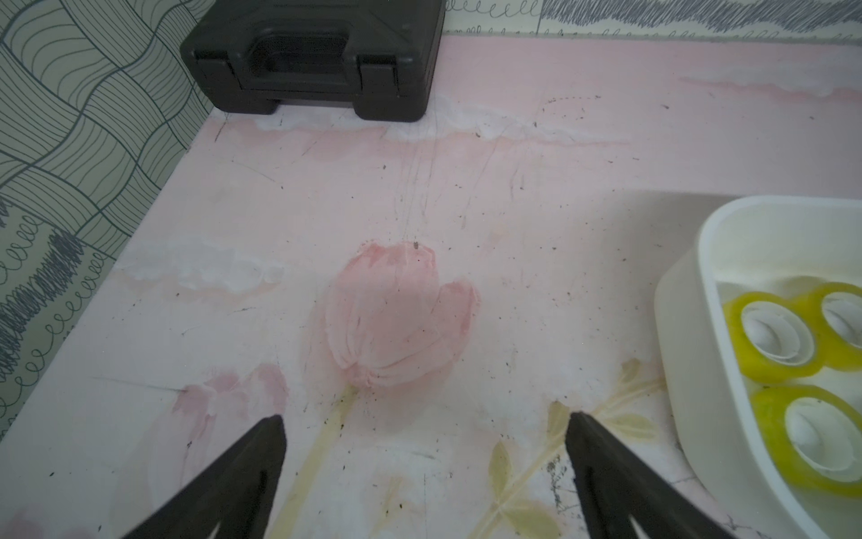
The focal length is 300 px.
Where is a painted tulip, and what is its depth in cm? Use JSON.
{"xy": [396, 317], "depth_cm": 22.0}
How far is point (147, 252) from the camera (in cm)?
25.9
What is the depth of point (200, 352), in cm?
21.8
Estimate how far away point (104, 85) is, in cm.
27.9
